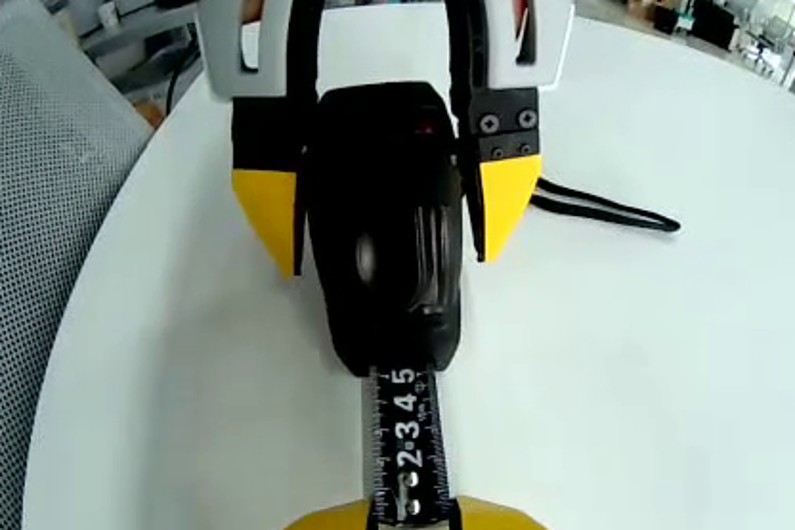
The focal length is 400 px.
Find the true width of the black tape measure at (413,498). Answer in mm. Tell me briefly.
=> To fit around the black tape measure at (413,498), the fingers should spread 22 mm.
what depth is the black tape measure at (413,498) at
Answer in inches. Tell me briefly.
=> The z-distance from the camera to the black tape measure at (413,498) is 4.5 in.
